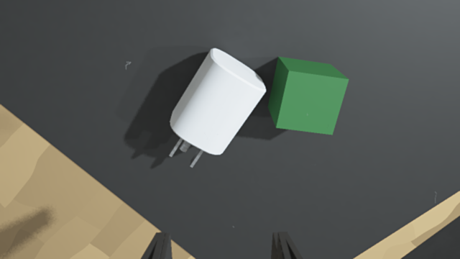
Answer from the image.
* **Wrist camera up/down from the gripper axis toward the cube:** up
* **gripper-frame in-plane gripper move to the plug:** 0.3 centimeters left; 1.6 centimeters up
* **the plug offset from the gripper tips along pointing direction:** 7.7 centimeters
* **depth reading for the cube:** 17.6 centimeters
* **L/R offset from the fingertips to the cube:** 4.2 centimeters right
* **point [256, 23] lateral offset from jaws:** 1.9 centimeters right
